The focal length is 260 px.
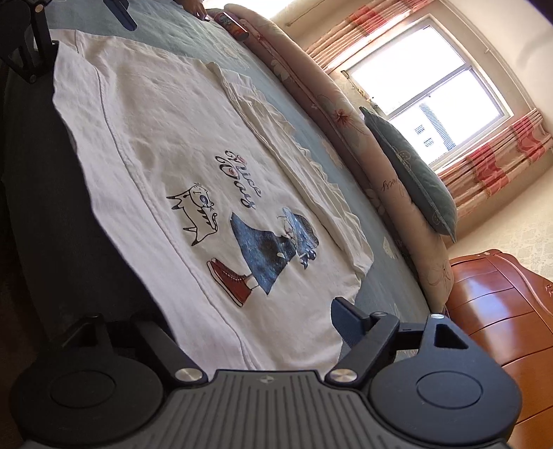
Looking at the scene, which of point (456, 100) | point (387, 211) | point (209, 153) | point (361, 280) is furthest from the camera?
point (456, 100)

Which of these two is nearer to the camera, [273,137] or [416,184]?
[273,137]

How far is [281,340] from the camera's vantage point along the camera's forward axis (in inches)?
7.40

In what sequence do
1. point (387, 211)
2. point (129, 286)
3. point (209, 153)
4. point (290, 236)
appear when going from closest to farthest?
point (129, 286)
point (209, 153)
point (290, 236)
point (387, 211)

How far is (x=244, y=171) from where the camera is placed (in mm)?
287

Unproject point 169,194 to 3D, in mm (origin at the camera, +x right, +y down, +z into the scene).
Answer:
(-83, -24, 192)

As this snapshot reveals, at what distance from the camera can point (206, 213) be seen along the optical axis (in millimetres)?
207

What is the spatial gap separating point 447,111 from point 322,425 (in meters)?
3.034

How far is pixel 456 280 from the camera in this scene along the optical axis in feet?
4.103

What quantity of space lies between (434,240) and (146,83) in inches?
44.41

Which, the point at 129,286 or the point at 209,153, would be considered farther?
the point at 209,153

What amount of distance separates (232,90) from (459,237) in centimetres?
260.4

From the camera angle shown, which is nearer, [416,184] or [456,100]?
[416,184]

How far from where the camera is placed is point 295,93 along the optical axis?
1.080 m

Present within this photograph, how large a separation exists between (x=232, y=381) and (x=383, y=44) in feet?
10.452

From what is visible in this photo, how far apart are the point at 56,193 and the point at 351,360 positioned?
164mm

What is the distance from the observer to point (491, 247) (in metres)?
1.568

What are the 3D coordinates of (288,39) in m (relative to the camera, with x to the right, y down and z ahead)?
(0.070, -0.935, 1.078)

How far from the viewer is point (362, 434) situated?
3.6 centimetres

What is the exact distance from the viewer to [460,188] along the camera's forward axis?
6.789ft

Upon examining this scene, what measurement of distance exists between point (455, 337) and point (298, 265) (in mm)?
207

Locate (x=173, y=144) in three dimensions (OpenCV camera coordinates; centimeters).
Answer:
(-9.4, -7.5, 22.1)

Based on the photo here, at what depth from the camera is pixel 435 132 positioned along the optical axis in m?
2.261
